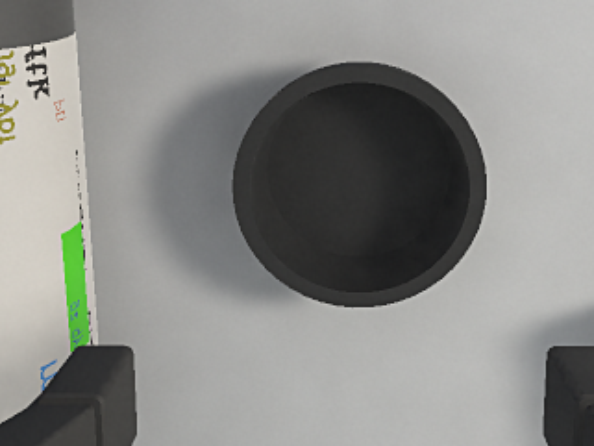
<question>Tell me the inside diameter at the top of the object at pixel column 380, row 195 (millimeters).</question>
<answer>61 mm</answer>
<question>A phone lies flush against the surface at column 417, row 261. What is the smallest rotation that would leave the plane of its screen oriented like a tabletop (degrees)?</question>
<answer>83 deg</answer>
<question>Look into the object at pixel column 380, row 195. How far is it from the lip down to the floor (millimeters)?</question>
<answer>19 mm</answer>
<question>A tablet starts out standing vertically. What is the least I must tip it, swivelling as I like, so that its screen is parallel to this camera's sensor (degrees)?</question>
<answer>70 deg</answer>
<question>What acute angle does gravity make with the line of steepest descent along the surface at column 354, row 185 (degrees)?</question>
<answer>90 deg</answer>
